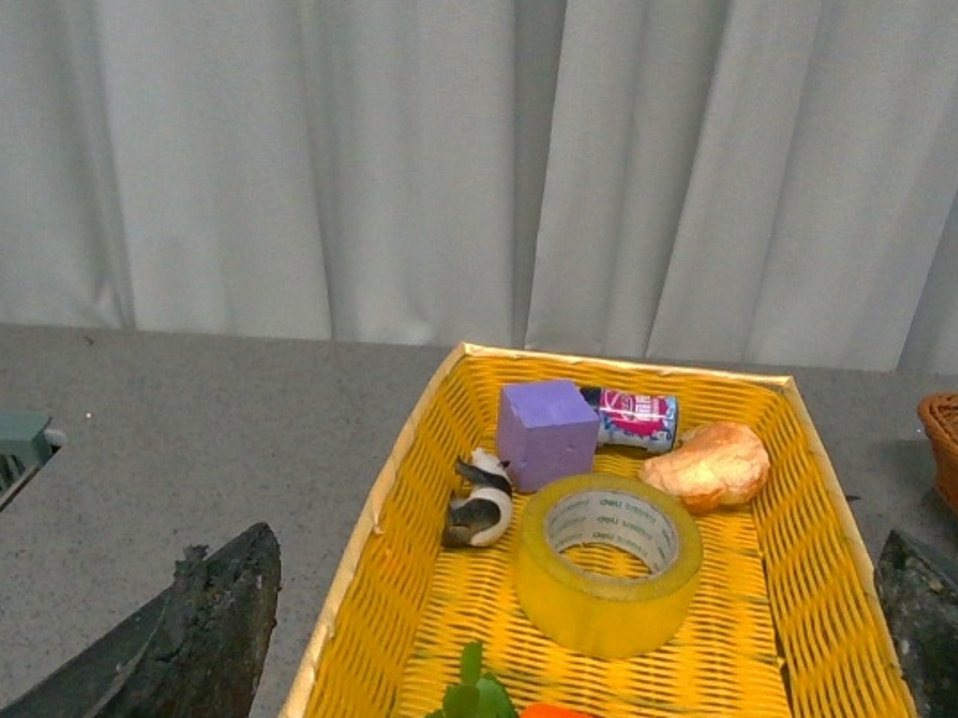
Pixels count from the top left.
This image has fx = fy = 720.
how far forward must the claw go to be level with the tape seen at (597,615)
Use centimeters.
21.1 cm

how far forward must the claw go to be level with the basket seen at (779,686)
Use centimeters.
19.5 cm

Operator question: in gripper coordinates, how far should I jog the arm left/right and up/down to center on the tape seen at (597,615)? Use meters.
0.041 m to the right, then 0.225 m down

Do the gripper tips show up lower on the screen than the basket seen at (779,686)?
no

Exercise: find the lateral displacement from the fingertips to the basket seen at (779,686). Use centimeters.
14.6 cm to the right

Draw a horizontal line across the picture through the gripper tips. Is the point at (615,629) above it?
no

